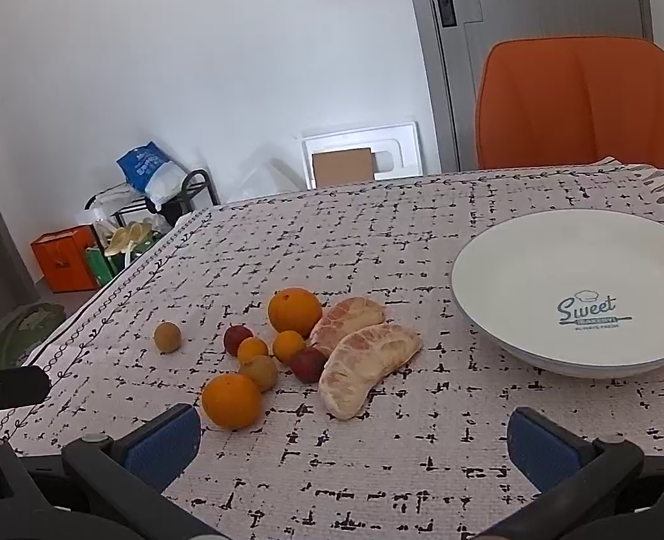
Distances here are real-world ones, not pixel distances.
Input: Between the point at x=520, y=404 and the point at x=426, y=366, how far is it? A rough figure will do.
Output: 7 cm
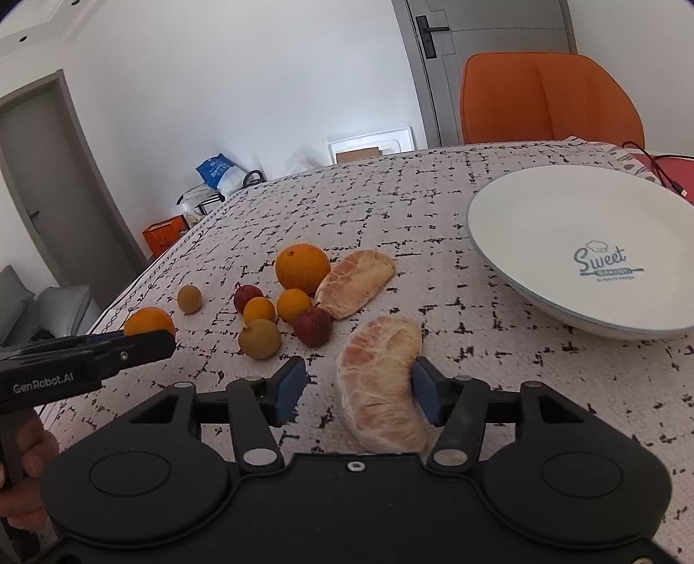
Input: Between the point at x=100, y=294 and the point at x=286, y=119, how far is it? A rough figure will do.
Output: 197 cm
